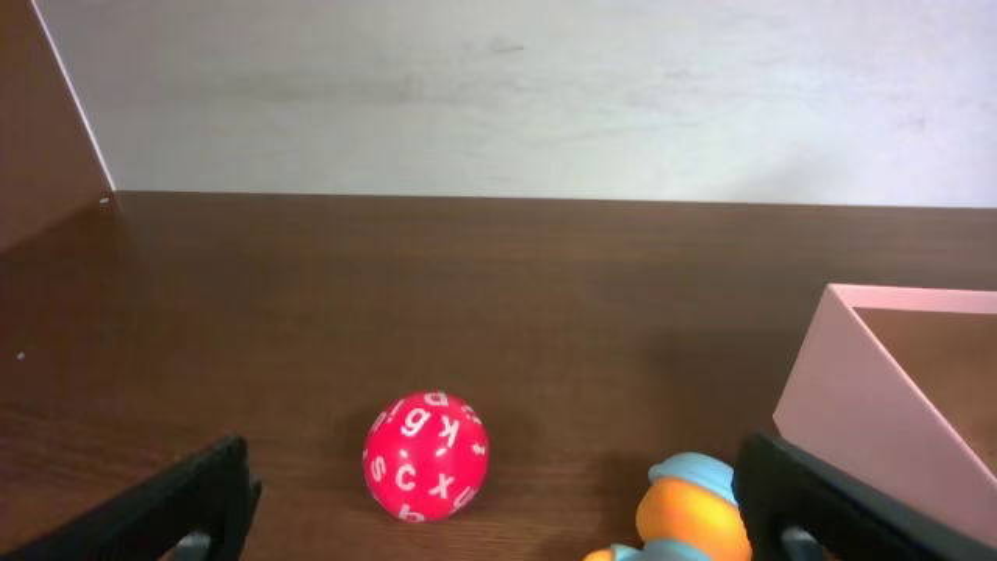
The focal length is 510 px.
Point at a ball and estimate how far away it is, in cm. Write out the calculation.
Pixel: (427, 441)
Edges: (426, 393), (426, 521)
Apparent size = 521 - 393 = 128 px
Actual size: about 6.0 cm
Depth = focal length * actual size / apparent size = 510 * 6.0 / 128 = 23.9 cm
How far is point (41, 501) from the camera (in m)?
0.276
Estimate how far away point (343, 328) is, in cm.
40.6
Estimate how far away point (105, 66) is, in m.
0.586
